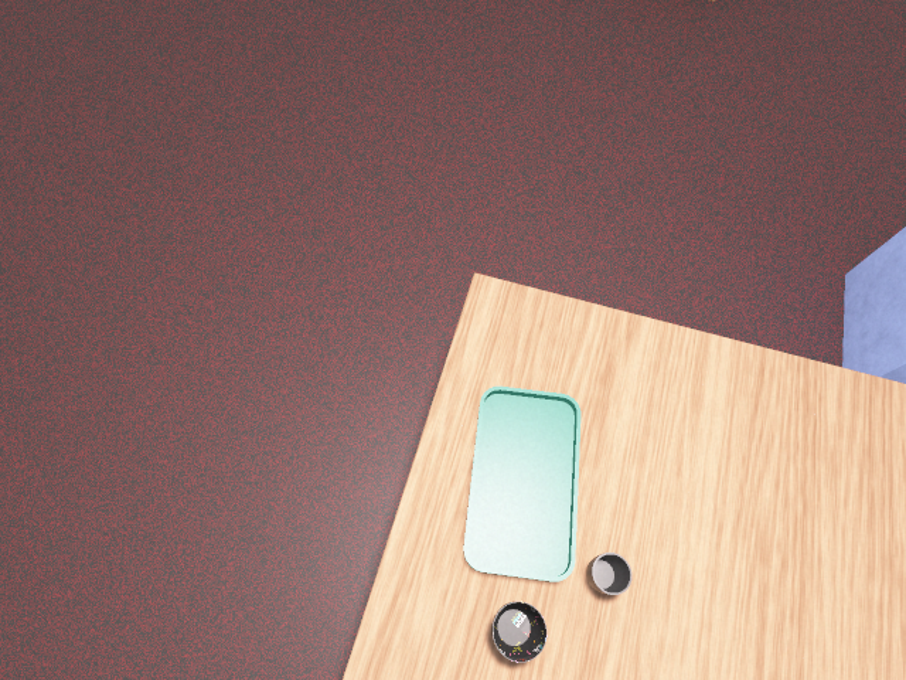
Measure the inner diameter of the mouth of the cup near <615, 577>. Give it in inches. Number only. 2.2
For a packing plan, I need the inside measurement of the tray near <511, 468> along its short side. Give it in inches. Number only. 6.6
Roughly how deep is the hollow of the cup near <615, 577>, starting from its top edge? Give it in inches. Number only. 2.9
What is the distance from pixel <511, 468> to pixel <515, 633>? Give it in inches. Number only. 10.2
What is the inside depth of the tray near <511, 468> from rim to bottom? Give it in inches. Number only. 0.9
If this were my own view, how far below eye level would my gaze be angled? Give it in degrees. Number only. 67
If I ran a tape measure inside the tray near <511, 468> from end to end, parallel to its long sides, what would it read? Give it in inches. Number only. 11.9
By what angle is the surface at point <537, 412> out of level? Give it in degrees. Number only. 0
